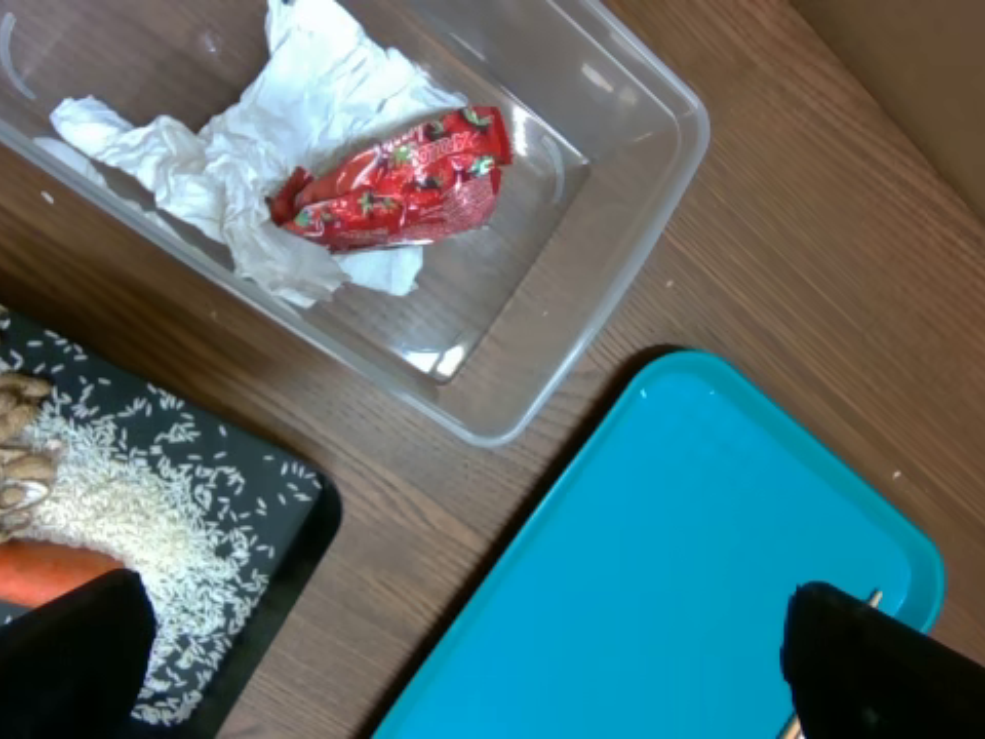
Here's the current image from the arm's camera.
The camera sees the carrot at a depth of 32.0 cm.
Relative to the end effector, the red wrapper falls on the left.
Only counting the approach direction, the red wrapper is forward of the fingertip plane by 24.2 cm.
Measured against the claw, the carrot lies left.
